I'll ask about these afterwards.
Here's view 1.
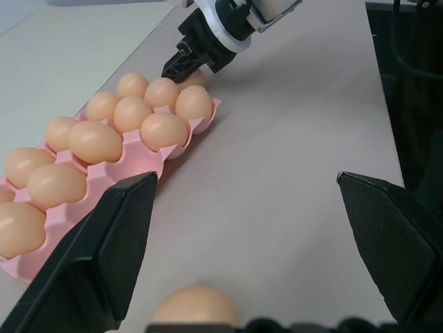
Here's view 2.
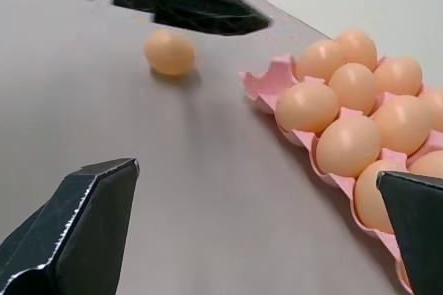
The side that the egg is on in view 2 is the right.
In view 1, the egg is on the left.
